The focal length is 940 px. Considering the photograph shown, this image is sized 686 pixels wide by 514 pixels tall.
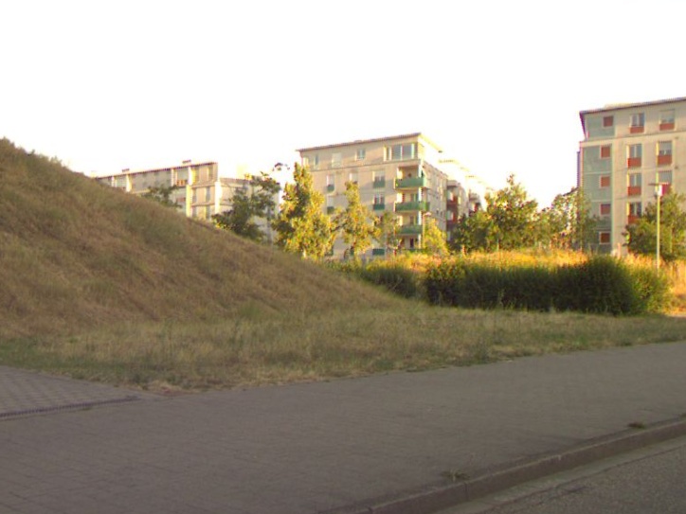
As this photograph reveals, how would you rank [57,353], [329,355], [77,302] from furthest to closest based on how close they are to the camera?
1. [77,302]
2. [329,355]
3. [57,353]

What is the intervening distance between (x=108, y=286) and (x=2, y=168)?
257 inches

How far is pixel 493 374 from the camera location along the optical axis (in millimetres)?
11583

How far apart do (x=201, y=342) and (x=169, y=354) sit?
2365 mm

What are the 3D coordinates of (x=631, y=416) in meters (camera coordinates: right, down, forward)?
(2.42, 1.32, 8.93)

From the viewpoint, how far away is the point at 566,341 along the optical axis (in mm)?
15962

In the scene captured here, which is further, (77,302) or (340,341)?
(77,302)

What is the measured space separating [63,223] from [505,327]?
9567 mm

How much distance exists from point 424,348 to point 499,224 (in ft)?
175

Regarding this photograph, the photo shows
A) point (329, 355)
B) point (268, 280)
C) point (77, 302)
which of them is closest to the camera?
point (329, 355)

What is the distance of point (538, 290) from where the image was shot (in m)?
28.6

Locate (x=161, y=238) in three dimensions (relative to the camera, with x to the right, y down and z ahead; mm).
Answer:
(-4400, -442, 22602)

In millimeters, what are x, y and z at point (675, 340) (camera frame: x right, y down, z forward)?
(5498, 1365, 17798)

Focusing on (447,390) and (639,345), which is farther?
(639,345)

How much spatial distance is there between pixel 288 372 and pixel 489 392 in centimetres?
213

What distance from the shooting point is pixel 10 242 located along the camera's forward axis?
58.6 feet

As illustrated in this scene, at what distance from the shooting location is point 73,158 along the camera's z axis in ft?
82.2

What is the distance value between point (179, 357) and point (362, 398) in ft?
9.43

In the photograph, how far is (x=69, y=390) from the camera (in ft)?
28.5

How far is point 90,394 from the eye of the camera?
8.47 m

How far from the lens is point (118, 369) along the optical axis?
10227 millimetres

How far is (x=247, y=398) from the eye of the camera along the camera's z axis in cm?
882
